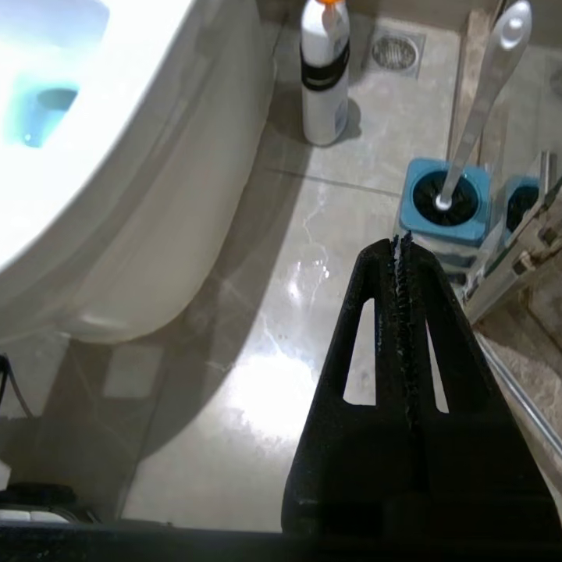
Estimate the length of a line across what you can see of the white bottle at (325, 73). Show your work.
Real span ≈ 6.8 cm
Edge pixels: (300, 73), (348, 73)
Span in the image = 348 - 300 = 48 px
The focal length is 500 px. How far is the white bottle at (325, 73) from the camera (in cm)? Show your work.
Depth = focal length * real span / span in the image = 500 * 6.8 / 48 = 70.8 cm
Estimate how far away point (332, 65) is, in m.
0.660
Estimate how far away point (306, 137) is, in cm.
81.7
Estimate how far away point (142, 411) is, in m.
0.668
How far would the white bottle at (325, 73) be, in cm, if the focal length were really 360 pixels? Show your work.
Depth = focal length * real span / span in the image = 360 * 6.8 / 48 = 51.0 cm
